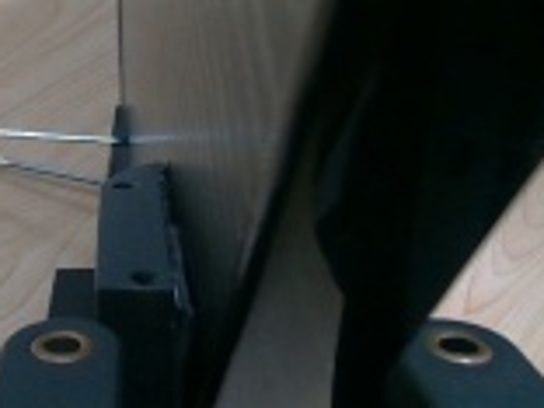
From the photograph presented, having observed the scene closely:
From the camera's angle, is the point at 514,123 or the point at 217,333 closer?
the point at 514,123

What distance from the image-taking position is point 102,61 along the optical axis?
32.1 cm

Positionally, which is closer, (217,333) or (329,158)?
(329,158)

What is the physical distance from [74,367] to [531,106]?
0.046 metres

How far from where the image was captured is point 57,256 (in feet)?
0.839

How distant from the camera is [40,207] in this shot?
26.3 cm

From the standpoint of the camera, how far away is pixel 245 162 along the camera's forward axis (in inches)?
2.49

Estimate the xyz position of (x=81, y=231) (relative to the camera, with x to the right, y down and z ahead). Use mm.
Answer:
(-68, 10, 266)

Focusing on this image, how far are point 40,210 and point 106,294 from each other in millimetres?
195

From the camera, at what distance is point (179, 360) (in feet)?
0.276

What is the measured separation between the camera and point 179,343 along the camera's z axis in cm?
8.4

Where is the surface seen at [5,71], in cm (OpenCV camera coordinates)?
(-10.7, -5.4, 29.3)

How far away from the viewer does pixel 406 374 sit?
7.6cm

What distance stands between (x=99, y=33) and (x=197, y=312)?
271 mm

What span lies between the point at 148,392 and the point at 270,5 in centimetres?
4.6

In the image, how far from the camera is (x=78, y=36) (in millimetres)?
324

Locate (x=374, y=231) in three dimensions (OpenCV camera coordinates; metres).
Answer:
(0.007, 0.002, 0.055)

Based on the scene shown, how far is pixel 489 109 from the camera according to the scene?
0.048 metres
